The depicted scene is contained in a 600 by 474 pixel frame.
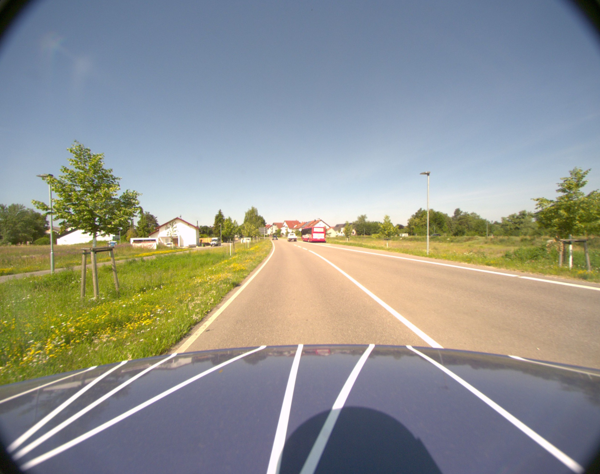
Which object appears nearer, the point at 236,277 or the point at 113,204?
the point at 113,204

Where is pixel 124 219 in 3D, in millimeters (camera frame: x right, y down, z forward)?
(-5356, -600, 6376)

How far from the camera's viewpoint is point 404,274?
8.36m

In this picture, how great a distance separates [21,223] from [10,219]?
2948 mm

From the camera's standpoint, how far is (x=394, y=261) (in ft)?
38.9

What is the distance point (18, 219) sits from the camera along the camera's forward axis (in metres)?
70.7

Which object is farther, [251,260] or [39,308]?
[251,260]

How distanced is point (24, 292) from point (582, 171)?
21768 mm

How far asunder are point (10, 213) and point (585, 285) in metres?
125

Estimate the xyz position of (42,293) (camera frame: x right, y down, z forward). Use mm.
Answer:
(-10152, 2111, 8271)

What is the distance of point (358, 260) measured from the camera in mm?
12597

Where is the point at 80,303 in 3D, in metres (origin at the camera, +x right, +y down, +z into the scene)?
(-6.22, 1.80, 5.94)

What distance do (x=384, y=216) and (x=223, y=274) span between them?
19.8 metres

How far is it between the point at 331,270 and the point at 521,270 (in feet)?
23.9

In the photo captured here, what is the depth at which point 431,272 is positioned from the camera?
8.35 metres

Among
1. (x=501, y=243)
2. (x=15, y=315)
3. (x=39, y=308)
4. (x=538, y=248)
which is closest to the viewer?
(x=15, y=315)

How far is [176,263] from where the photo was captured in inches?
665

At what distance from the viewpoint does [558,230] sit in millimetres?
8295

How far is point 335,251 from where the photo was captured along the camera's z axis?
62.5 ft

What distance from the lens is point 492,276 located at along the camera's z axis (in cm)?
721

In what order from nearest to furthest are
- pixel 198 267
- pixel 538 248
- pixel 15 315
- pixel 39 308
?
pixel 15 315, pixel 39 308, pixel 198 267, pixel 538 248

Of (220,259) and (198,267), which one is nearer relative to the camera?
(198,267)

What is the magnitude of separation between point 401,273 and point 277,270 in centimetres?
556
